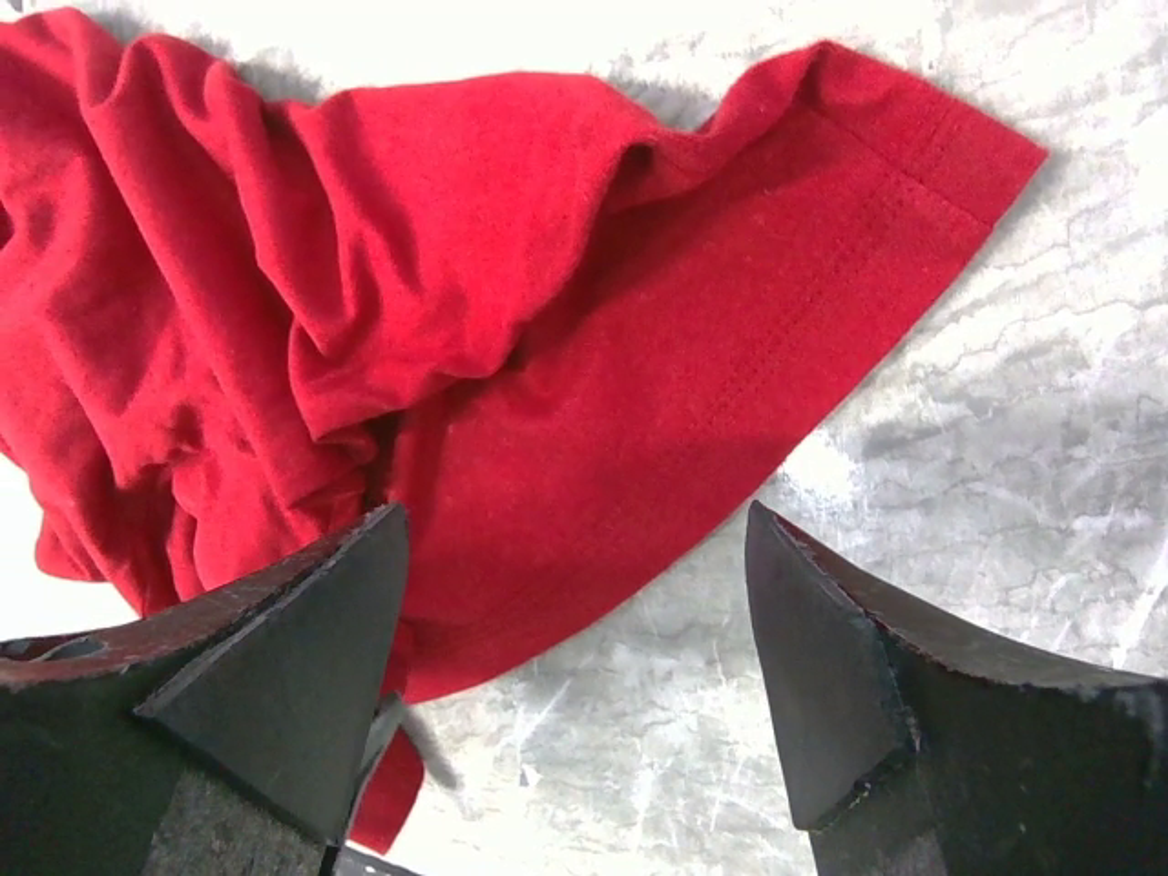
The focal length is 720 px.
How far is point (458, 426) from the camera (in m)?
0.236
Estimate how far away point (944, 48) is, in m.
0.144
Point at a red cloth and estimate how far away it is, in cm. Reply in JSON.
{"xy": [524, 311], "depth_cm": 18.4}
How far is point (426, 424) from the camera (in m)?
0.236
